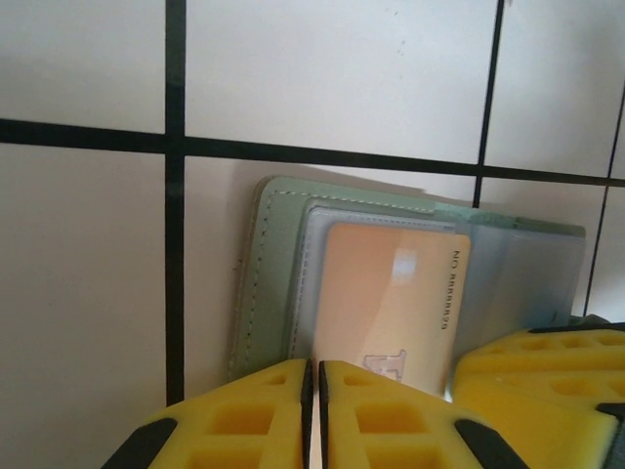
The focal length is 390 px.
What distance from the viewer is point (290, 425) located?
0.06 meters

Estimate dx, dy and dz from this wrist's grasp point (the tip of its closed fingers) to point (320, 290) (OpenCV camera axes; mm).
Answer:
(1, -21, 1)

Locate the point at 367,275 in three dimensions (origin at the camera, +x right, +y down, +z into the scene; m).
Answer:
(0.015, 0.010, 0.101)

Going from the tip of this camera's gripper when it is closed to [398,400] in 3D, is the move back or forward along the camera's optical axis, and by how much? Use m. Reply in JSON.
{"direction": "back", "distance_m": 0.024}

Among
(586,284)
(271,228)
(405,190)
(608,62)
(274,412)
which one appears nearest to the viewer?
(274,412)

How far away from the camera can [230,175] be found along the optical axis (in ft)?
0.28

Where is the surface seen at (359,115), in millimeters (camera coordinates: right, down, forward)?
(13, -31, 100)

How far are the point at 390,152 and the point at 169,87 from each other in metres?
0.06

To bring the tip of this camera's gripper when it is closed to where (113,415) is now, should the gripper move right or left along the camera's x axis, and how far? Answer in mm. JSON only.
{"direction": "left", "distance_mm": 42}

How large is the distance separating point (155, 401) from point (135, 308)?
22 mm

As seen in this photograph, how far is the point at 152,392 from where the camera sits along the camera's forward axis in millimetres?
83

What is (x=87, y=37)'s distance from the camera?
67 mm

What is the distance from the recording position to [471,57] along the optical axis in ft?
0.39

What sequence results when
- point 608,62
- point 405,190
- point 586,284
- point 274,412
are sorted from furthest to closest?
point 586,284, point 608,62, point 405,190, point 274,412

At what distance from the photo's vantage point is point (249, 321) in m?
0.09

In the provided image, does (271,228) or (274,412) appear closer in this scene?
(274,412)

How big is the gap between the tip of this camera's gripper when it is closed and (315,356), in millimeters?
6

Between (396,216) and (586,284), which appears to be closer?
(396,216)

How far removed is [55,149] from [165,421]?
0.05 meters

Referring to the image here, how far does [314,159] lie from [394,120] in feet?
0.09

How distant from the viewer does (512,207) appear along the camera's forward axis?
0.470 feet

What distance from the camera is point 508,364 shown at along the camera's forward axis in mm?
125

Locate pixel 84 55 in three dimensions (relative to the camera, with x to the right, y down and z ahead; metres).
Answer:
(-0.040, -0.032, 0.067)

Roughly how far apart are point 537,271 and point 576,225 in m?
0.04

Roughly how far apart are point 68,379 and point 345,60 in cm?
9.2

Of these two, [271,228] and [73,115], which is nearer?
[73,115]

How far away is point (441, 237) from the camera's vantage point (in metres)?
0.11
